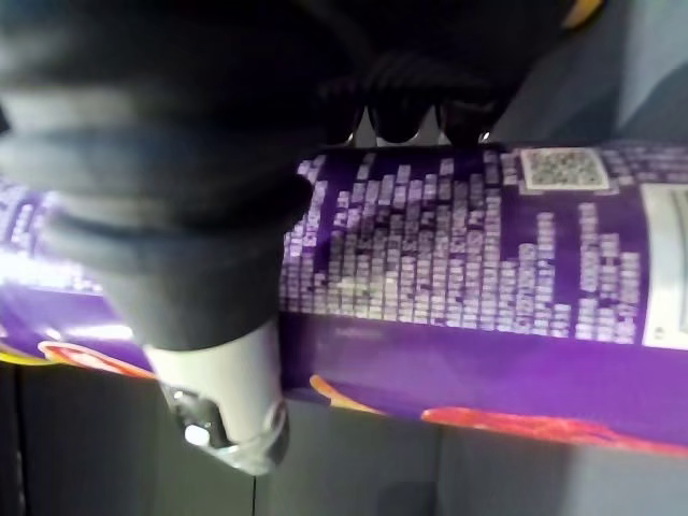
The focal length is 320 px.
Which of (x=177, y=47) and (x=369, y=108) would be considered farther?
(x=369, y=108)

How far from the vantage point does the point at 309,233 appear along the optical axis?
3.20 inches

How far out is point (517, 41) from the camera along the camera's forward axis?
6.4 centimetres

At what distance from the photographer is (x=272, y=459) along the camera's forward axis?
3.46 inches

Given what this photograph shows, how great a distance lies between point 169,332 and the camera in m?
0.062

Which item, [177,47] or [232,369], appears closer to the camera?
[177,47]

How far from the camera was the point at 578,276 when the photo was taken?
0.228ft

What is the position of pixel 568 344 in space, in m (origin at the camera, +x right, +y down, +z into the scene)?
(0.050, 0.016, 0.070)

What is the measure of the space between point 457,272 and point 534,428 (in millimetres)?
44

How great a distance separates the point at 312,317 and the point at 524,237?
5.2 cm

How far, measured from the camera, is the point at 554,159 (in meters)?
0.081

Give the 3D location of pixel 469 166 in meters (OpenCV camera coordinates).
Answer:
(0.034, -0.026, 0.082)

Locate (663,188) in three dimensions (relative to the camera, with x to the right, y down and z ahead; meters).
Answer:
(0.074, -0.019, 0.073)

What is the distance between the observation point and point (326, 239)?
80 mm

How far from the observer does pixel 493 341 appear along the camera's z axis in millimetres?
73

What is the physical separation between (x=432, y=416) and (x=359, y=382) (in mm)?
21

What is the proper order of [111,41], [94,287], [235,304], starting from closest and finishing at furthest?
[111,41] < [235,304] < [94,287]

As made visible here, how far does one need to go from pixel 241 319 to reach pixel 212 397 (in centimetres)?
2.2

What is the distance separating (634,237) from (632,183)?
15 millimetres

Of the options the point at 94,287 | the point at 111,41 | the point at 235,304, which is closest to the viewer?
the point at 111,41

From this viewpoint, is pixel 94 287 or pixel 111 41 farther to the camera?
pixel 94 287

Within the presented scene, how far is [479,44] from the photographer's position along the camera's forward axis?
63mm

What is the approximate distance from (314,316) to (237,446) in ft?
0.124
